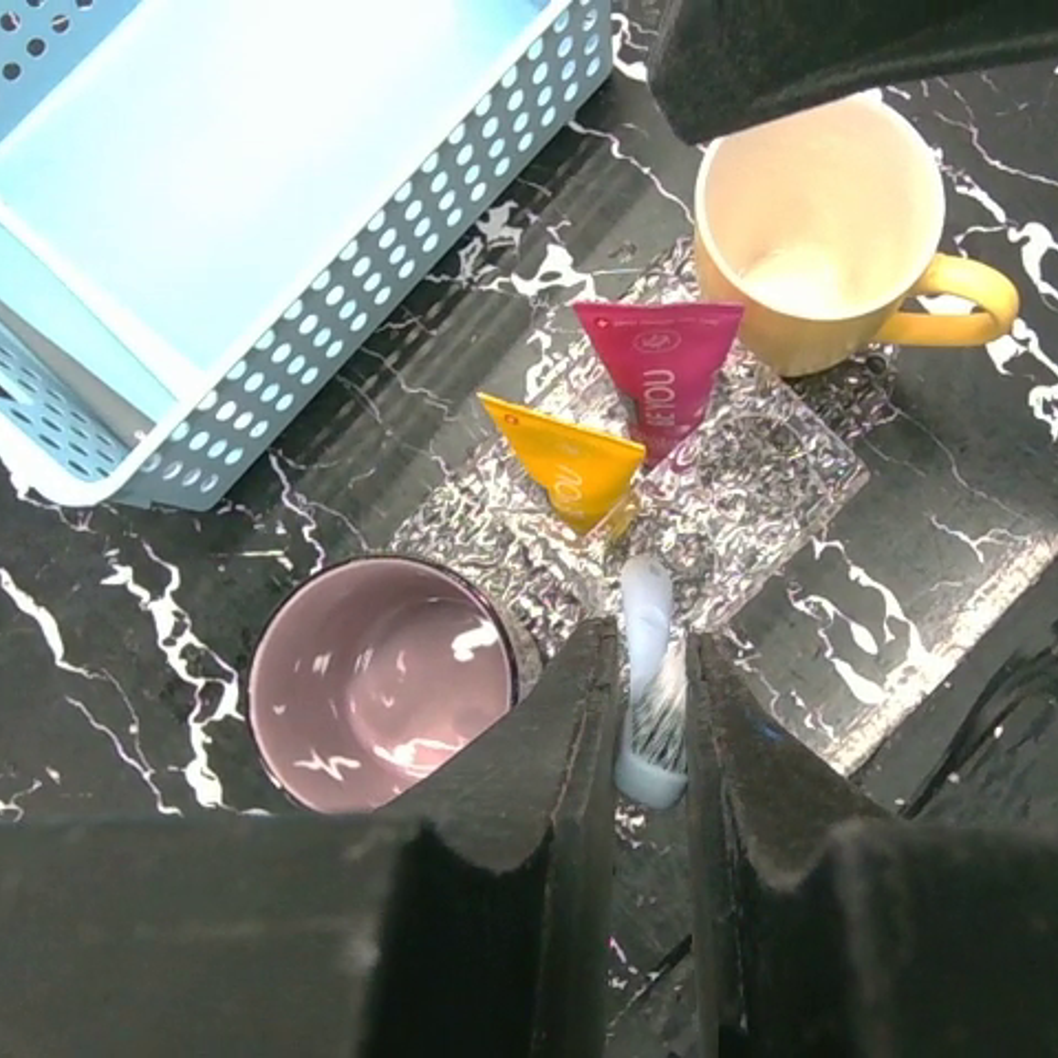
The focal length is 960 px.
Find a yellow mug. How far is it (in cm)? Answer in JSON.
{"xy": [823, 181], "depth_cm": 34.9}
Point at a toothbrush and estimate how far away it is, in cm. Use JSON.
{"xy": [109, 406], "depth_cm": 40.4}
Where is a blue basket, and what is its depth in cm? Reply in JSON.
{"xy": [239, 159], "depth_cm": 42.4}
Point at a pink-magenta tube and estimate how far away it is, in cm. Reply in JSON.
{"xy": [660, 342], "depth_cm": 27.5}
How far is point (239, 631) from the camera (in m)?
0.40
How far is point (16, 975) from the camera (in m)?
0.03
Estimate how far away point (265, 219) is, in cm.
42.0
